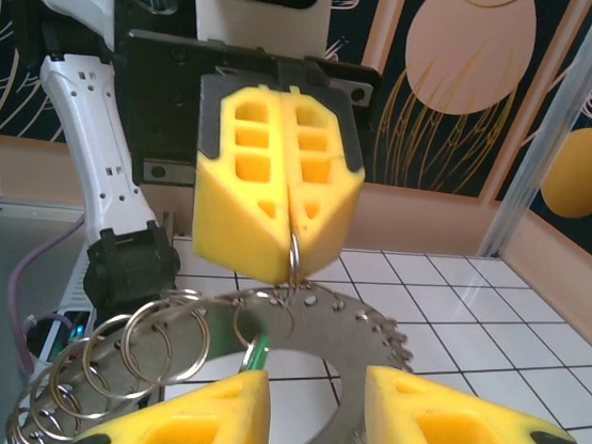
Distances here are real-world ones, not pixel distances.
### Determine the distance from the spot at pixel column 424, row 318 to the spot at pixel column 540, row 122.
49.7 cm

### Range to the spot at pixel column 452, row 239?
95.3 cm

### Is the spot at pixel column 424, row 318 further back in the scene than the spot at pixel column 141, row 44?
yes

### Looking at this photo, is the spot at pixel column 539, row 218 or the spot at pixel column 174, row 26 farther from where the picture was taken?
the spot at pixel column 539, row 218

